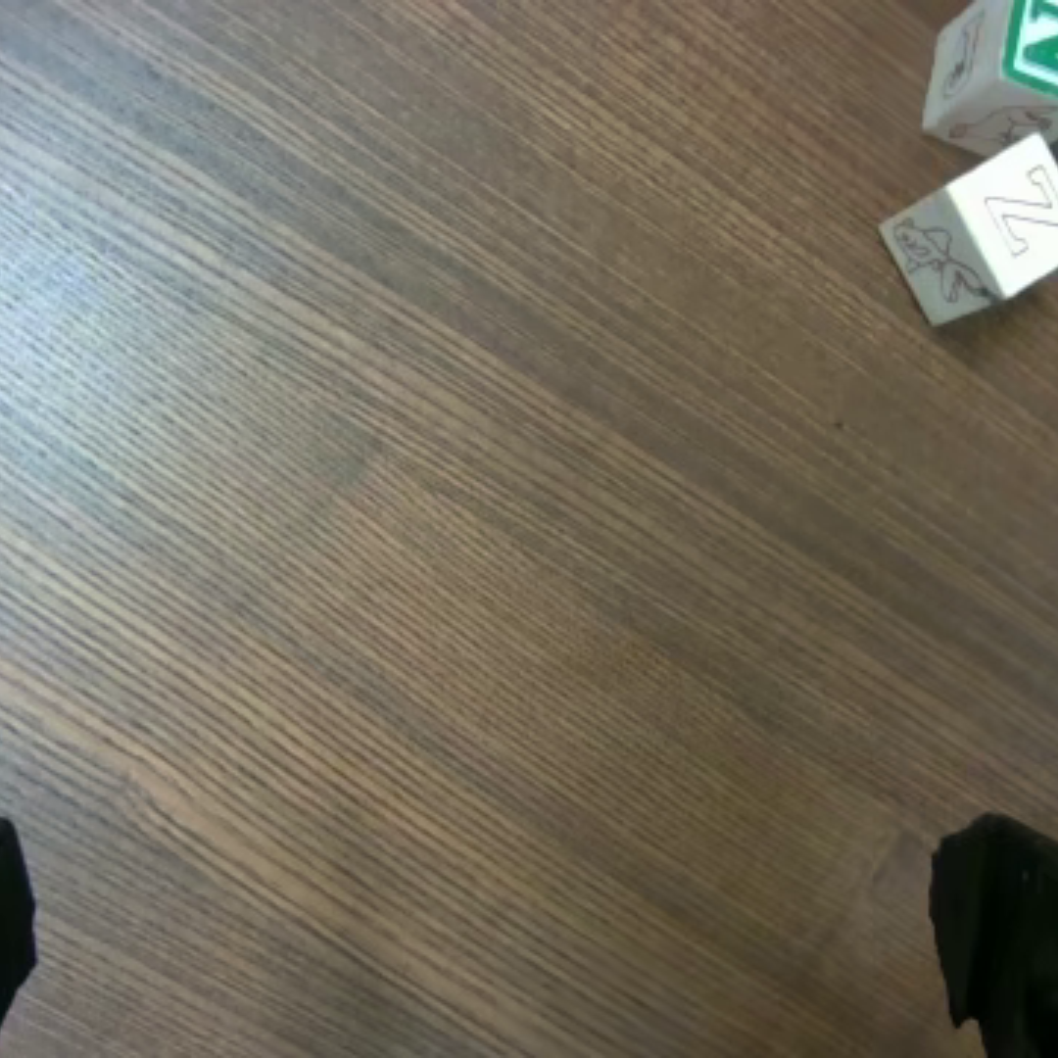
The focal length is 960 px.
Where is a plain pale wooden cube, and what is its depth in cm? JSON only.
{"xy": [997, 230], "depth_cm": 22.4}
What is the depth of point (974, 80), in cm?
23.5
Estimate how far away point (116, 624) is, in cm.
21.3
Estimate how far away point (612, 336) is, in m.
0.24
